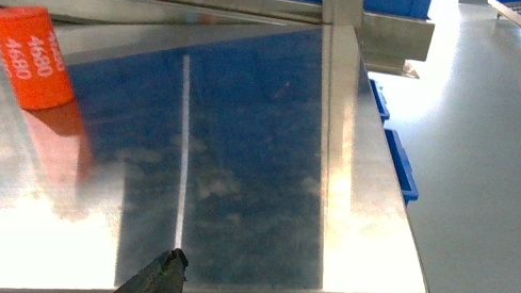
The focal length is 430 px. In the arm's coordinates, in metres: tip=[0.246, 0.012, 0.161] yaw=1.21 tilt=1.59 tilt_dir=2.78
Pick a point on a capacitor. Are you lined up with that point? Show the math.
Capacitor: at (31, 55)
Spot straight below the gripper: below the picture
Gap right in the picture ≈ -0.261 m
Gap up in the picture ≈ 0.292 m
Picture right, in the arm's axes = (cos(yaw), sin(yaw)) = (cos(1.21), sin(1.21)) = (0.353, 0.936)
Picture up, in the arm's axes = (-sin(yaw), cos(yaw)) = (-0.936, 0.353)
Move = gap right * picture right + gap up * picture up = -0.261 * (0.353, 0.936) + 0.292 * (-0.936, 0.353) = (-0.365, -0.141) m
Target = tip + move = (0.246, 0.012) + (-0.365, -0.141) = (-0.119, -0.129) m
Distance to move = sqrt((-0.365)^2 + (-0.141)^2) = 0.391 m
Lined up (within 0.02 m)? 0.391 >= 0.02, so no
